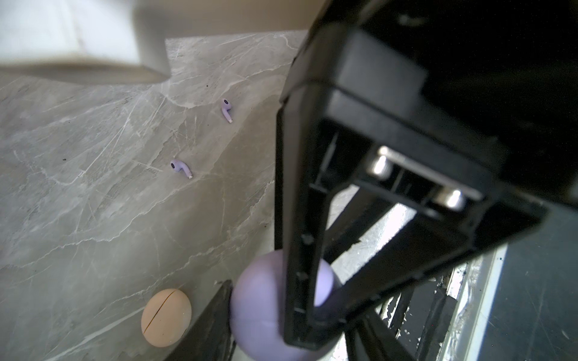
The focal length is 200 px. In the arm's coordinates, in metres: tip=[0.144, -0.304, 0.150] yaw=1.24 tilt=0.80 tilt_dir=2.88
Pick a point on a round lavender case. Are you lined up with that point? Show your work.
Round lavender case: pixel (259, 300)
Spot straight below the gripper: (287, 293)
Error right in the image ~ -0.009 m
Error up in the image ~ 0.001 m
Image right, in the arm's axes = (cos(yaw), sin(yaw)) = (cos(1.24), sin(1.24)) = (0.325, 0.946)
Image up, in the arm's axes = (-sin(yaw), cos(yaw)) = (-0.946, 0.325)
Move = error right * image right + error up * image up = -0.009 * (0.325, 0.946) + 0.001 * (-0.946, 0.325) = (-0.004, -0.008) m
Goal = tip + move = (0.144, -0.304) + (-0.004, -0.008) = (0.140, -0.312) m
Distance to move = sqrt((-0.004)**2 + (-0.008)**2) = 0.009 m
Lined up (within 0.02 m)? 0.009 < 0.02, so yes
